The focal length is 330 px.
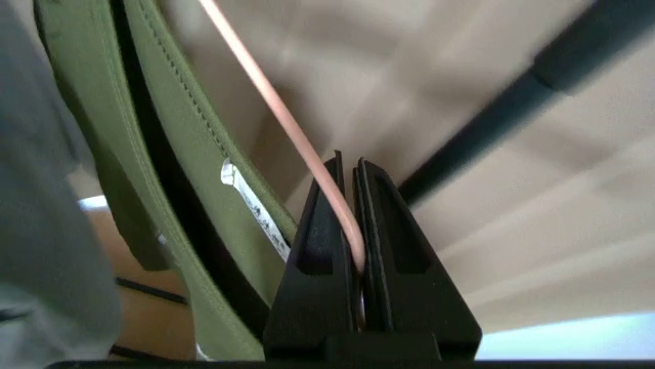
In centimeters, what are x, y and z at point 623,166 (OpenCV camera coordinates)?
(44.0, -2.8, 48.0)

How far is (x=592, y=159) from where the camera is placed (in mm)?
478

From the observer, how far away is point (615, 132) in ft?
1.403

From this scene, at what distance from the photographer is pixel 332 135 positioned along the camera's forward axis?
0.532m

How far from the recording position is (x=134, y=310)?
863 millimetres

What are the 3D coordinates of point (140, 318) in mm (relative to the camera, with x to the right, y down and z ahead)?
(-481, 346, 860)

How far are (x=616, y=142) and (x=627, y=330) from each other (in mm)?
549

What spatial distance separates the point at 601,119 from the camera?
1.356 feet

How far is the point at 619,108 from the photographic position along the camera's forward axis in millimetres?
395

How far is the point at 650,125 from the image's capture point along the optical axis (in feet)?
1.342

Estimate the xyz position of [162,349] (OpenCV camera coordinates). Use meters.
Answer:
(-0.419, 0.421, 0.848)

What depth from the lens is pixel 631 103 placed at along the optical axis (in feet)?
1.265

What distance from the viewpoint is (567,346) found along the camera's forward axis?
82.3cm
